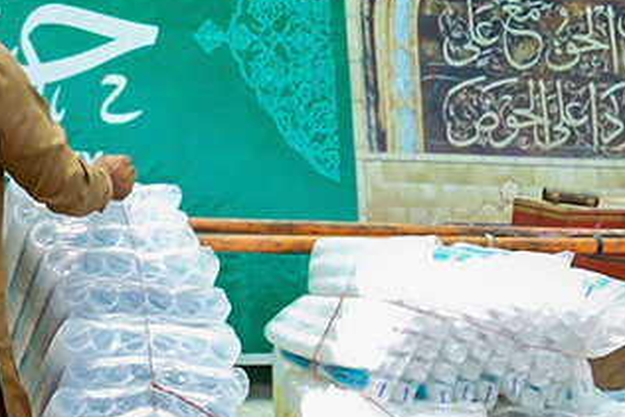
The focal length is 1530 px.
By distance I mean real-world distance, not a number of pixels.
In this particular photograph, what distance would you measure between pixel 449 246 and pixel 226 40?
9.87ft

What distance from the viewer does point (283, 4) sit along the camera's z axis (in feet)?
22.2

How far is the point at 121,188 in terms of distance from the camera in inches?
121

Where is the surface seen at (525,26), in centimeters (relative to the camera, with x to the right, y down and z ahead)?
(95, -82, 706)

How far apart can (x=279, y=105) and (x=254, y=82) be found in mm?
153

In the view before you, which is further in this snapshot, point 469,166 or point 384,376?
point 469,166

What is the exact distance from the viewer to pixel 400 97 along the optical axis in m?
6.91

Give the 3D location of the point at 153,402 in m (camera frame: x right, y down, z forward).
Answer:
(-0.31, 0.38, 3.00)

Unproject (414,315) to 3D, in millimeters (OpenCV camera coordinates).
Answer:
(227, 240, 3468)

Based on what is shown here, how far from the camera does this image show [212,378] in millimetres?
3085

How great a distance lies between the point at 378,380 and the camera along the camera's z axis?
3.46m

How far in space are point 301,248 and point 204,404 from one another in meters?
1.17

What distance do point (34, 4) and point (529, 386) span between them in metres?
3.68

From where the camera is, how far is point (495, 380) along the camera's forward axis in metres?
3.54

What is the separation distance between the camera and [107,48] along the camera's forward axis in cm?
661

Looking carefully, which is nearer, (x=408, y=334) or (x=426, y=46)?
(x=408, y=334)

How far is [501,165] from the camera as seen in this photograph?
6.98 meters

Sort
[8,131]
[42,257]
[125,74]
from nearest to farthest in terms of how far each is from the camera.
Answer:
1. [8,131]
2. [42,257]
3. [125,74]

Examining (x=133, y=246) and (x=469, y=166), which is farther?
(x=469, y=166)

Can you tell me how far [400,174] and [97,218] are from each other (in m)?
3.66

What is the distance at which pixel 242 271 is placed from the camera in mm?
6675

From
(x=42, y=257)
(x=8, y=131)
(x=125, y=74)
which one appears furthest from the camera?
(x=125, y=74)

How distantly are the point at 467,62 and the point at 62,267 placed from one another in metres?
4.03
